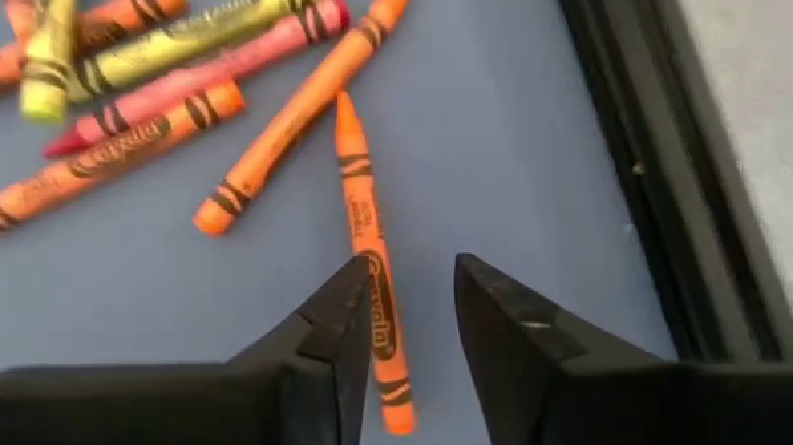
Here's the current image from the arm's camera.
Q: Determine which is closer to the fingertips between the pink-red crayon @ <306, 28> and the orange paper-wrapped crayon @ <134, 11>.
A: the pink-red crayon
Q: Tell me the up/down offset of the yellow crayon @ <48, 51> relative to the end effector's line of sight in the wrist image. Round it.
A: 2in up
Q: Which way is the yellow crayon @ <48, 51> from the gripper, left or right?
A: left
